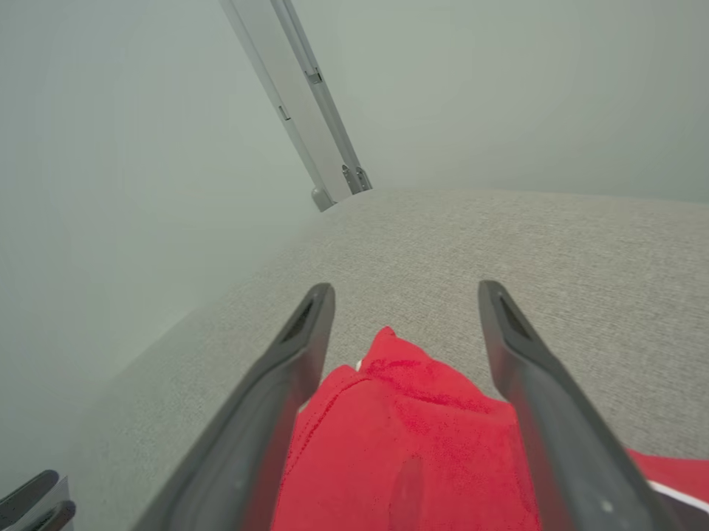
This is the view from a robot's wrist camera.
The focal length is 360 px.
From the lens, the surface at x=359, y=359 is about 0.27 m away.
The surface at x=267, y=92 has a depth from the camera of 0.88 m.
When the surface at x=351, y=442 and the surface at x=159, y=62 are compared by distance to the camera, the closer is the surface at x=351, y=442.
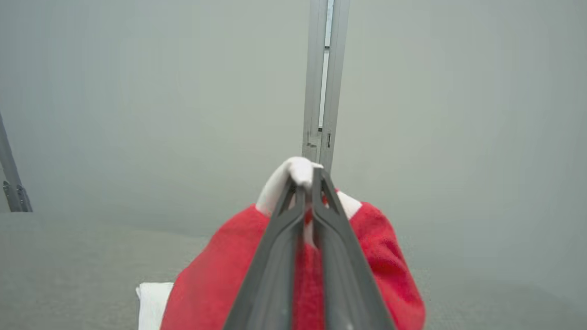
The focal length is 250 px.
From the lens, the surface at x=461, y=256 is about 0.63 m away.
The surface at x=141, y=292 has a depth from the camera of 0.31 m.
When the surface at x=387, y=136 and the surface at x=99, y=141 are compared by distance to the camera, the closer is the surface at x=387, y=136.
